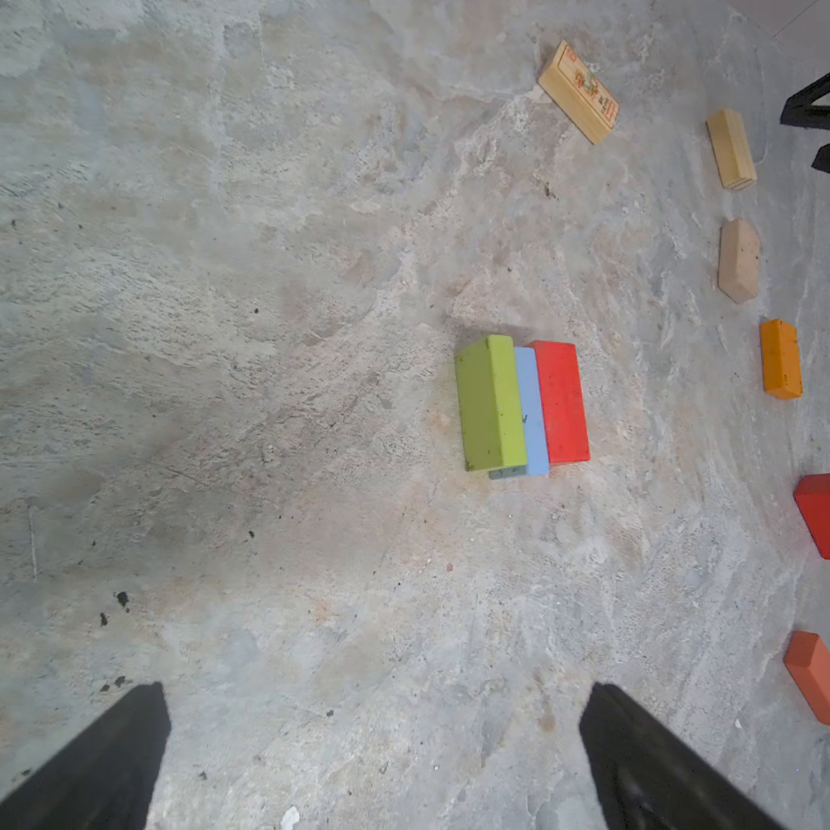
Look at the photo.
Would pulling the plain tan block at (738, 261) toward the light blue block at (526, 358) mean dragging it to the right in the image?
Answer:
no
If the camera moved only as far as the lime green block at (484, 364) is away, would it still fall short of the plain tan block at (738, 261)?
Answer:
yes
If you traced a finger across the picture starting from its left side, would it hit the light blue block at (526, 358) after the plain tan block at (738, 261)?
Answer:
no
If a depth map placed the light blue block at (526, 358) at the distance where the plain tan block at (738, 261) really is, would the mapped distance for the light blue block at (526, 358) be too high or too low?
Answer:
too high
